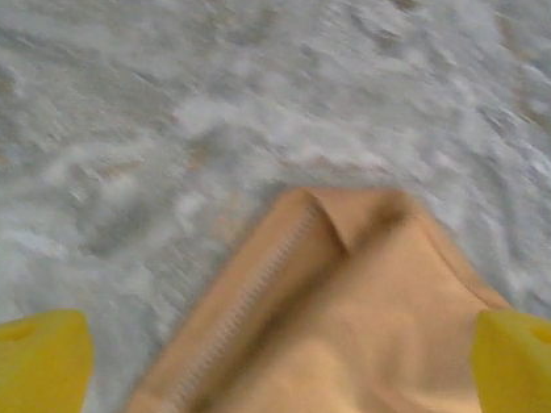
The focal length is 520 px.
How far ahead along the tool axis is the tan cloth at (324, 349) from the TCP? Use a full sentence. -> Only counting the approach direction, the tan cloth is forward of the fingertip plane by 74 millimeters.
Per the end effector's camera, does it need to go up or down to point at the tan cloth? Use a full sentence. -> Going by the hand-eye camera, the hand must shift toward the tan cloth down.
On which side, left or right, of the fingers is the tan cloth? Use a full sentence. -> The tan cloth is positioned to the gripper's right.
